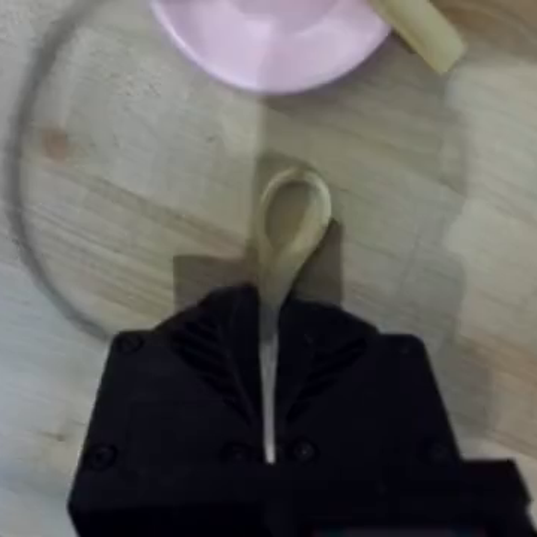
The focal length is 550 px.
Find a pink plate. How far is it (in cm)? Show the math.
Pixel: (275, 45)
Edges: (179, 46), (376, 46)
Apparent span = 376 − 179 = 197 px
Real span ≈ 5.8 cm
Depth = focal length × real span ÷ apparent span = 550 × 5.8 ÷ 197 = 16.2 cm
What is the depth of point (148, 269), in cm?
20.4
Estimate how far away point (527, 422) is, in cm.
23.2
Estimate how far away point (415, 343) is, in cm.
16.0
